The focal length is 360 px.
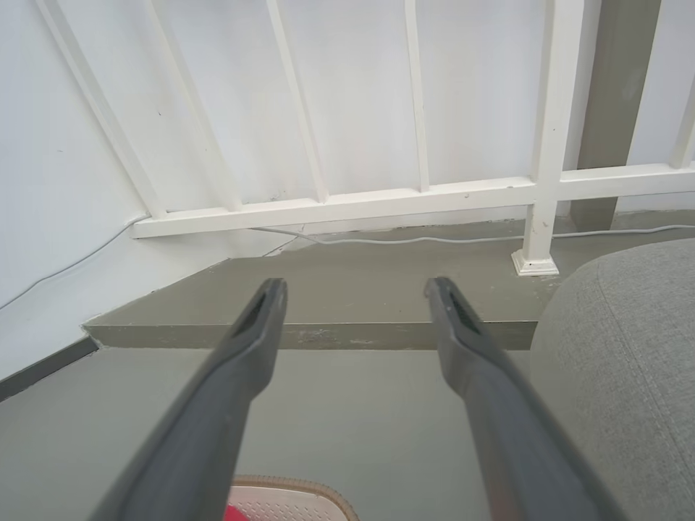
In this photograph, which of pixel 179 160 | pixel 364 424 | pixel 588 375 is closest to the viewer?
pixel 588 375

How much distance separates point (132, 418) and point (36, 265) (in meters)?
0.384

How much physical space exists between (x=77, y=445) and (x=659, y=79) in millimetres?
1276

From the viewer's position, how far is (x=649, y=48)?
1.979 ft

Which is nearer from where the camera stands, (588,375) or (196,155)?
(588,375)

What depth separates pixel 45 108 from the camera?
2.081ft

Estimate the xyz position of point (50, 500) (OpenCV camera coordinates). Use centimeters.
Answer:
(-49.5, 40.1, 56.2)

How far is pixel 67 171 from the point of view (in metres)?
0.690

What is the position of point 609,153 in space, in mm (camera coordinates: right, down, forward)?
(540, -220, 721)

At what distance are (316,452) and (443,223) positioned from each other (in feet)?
1.980

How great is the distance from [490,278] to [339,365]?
1.104 ft

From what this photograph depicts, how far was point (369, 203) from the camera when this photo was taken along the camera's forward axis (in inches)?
25.88

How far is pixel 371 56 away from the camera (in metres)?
0.744

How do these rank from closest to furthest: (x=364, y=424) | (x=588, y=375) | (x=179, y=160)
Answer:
(x=588, y=375) < (x=364, y=424) < (x=179, y=160)

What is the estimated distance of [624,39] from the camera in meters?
0.618

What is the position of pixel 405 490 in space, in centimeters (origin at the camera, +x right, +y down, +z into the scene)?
(7.9, 31.4, 48.1)

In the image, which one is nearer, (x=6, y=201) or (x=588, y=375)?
(x=588, y=375)

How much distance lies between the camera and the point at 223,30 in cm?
75.1

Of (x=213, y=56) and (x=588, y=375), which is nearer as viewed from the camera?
(x=588, y=375)

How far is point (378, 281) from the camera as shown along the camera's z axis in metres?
0.753

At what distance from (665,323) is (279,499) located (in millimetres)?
405

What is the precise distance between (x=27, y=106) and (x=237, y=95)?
40.4 centimetres

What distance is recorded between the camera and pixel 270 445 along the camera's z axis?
575 mm
